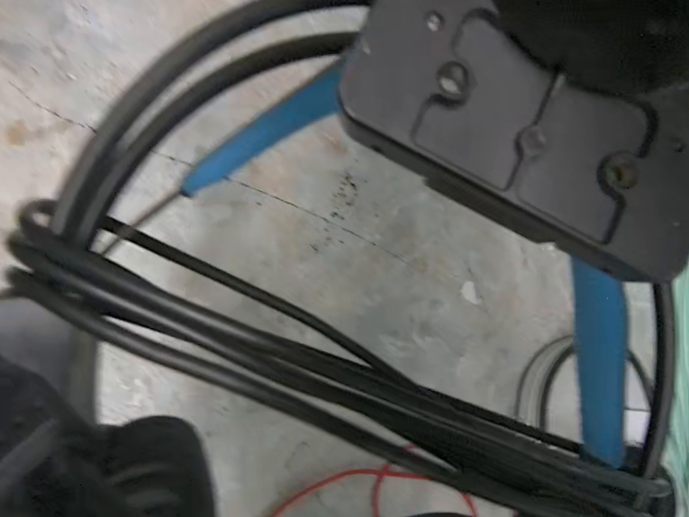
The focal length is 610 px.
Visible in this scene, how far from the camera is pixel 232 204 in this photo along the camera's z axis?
1.280 ft

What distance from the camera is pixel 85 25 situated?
345mm

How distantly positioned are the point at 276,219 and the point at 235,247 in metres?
0.032

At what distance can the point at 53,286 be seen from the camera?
0.506 feet

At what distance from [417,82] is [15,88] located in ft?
0.967

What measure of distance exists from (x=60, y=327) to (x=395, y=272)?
31.8cm

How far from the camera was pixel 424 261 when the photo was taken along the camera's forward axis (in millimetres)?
470

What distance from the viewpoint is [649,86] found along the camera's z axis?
0.091 meters

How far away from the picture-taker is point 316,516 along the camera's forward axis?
42.9 centimetres

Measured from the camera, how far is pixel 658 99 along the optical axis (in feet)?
0.312

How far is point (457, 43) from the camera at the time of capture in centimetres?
9.8

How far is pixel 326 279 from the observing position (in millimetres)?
426

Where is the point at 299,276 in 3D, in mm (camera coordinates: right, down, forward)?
(-26, 11, 416)

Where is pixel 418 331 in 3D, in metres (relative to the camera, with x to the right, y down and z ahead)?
(0.061, 0.053, 0.470)

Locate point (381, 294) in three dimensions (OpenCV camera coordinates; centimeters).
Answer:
(3.2, 2.5, 45.1)
